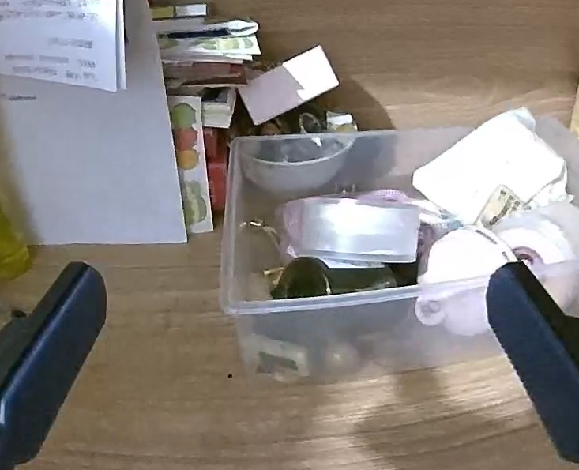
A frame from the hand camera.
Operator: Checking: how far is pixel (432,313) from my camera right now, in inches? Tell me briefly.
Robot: The estimated depth of pixel (432,313) from the camera is 9.0 in.
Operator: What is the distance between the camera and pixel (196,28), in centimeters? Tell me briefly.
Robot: Along the camera's viewing axis, pixel (196,28) is 31.9 cm out.
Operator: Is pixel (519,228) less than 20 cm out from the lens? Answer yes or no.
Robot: no
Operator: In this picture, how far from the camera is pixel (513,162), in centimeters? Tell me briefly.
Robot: Measured from the camera, pixel (513,162) is 31.7 cm away.
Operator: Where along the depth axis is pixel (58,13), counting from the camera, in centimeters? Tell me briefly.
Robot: Pixel (58,13) appears at a camera distance of 21.4 cm.
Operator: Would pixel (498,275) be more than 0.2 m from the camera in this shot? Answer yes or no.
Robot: no
